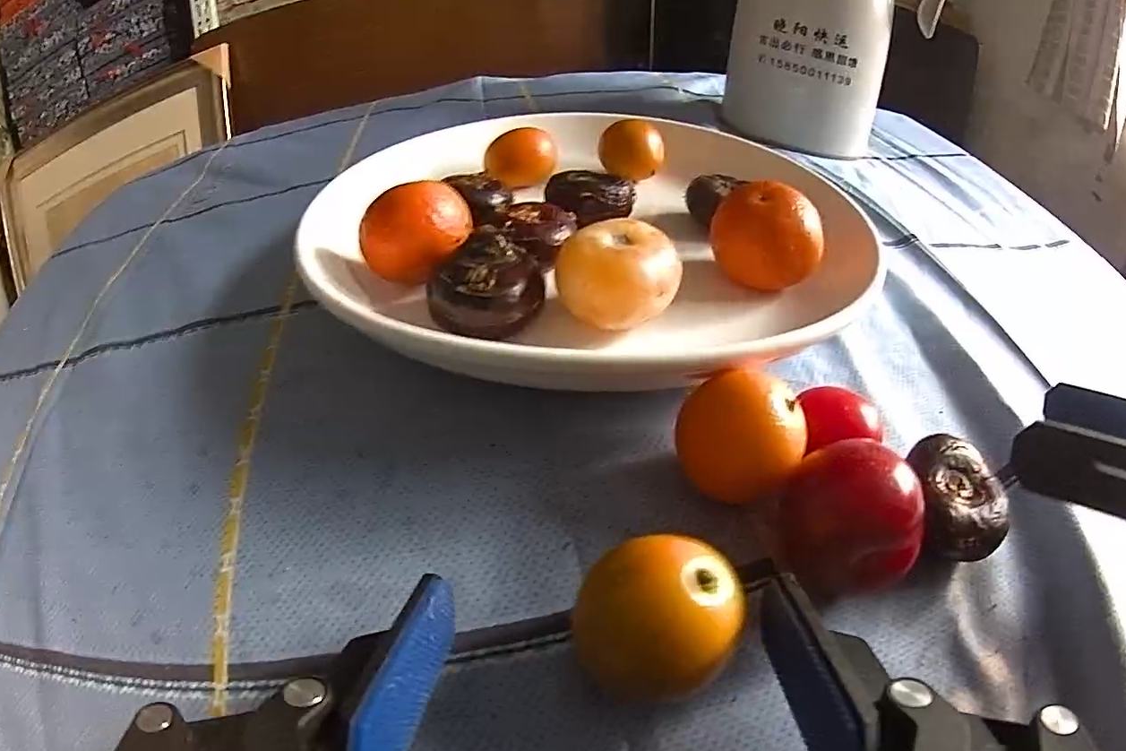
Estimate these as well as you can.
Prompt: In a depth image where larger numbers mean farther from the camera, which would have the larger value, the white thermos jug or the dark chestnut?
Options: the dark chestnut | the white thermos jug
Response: the white thermos jug

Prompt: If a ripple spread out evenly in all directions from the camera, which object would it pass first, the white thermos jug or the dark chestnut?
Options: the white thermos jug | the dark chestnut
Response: the dark chestnut

